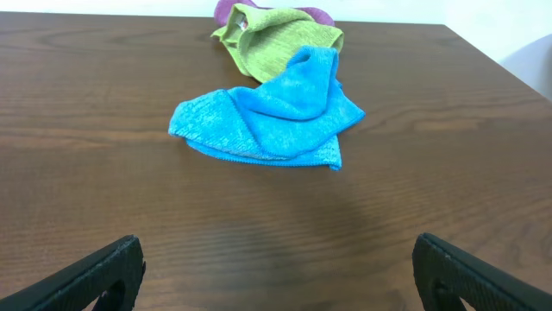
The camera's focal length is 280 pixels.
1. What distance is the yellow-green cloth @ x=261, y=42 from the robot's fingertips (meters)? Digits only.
0.356
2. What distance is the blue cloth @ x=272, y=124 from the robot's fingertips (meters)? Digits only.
0.225
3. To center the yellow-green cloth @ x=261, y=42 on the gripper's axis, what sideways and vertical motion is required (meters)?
0.019 left, 0.051 up
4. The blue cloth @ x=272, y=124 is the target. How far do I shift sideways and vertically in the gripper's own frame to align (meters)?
0.002 left, 0.028 down
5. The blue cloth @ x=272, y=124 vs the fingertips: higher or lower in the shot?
higher
